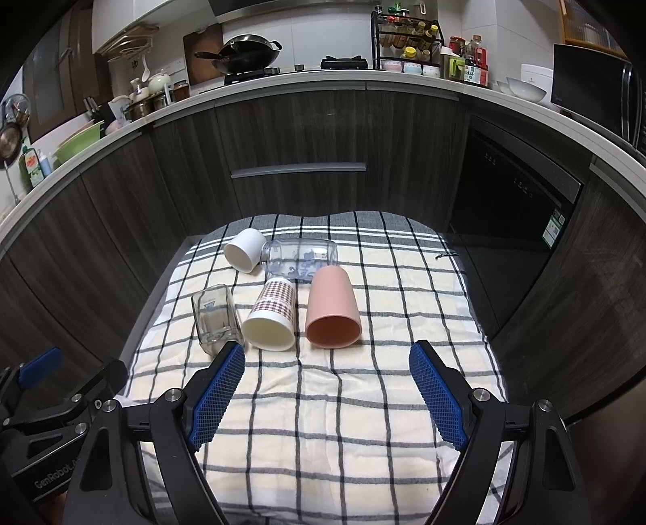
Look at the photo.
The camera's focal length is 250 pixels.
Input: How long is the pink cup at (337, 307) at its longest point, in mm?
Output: ~120 mm
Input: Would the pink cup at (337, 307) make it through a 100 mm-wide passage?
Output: Yes
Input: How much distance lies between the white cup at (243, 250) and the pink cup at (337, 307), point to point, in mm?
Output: ~206 mm
